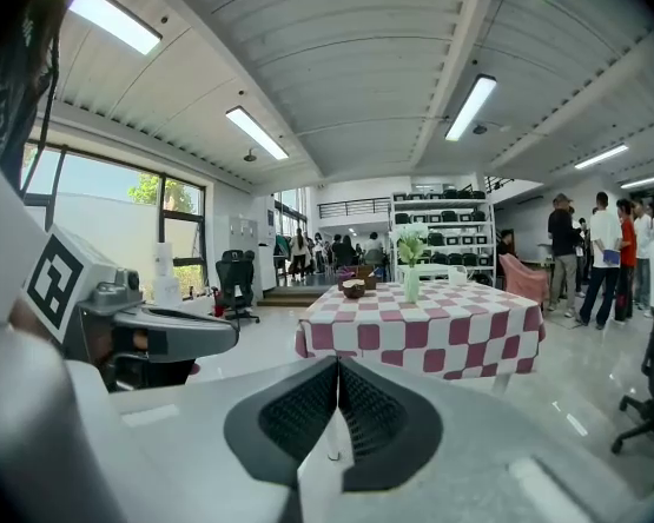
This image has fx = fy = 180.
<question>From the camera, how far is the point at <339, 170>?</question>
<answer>3.61 meters</answer>
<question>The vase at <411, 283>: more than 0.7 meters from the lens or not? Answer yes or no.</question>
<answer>no</answer>
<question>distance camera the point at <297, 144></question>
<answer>2.47 meters</answer>
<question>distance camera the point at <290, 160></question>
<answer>3.27 meters</answer>
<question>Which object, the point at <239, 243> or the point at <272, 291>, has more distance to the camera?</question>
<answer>the point at <272, 291></answer>
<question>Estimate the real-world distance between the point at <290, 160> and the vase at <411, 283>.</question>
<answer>3.56 meters</answer>
